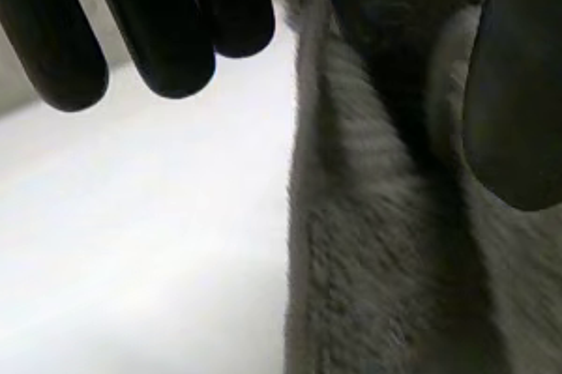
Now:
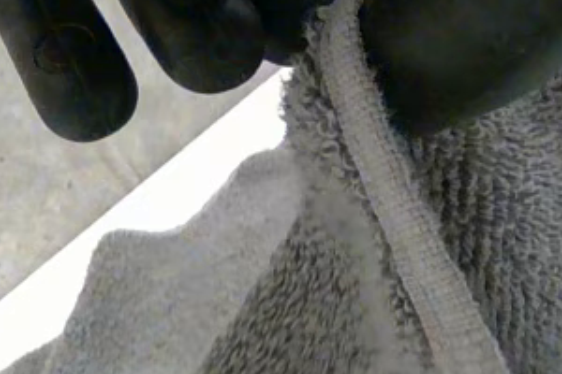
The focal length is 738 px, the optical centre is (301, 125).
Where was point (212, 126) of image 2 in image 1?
out of view
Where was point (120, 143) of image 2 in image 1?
out of view
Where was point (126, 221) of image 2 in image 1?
out of view
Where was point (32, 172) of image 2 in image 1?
out of view
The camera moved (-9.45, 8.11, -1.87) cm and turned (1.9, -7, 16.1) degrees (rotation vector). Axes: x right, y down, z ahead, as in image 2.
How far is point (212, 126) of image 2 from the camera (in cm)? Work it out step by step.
Match in image 1: out of view, so can't triangulate
Depth by eye ≈ 68.4 cm
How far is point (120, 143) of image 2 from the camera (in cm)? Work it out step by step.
Match in image 1: out of view, so can't triangulate
Depth by eye ≈ 64.0 cm
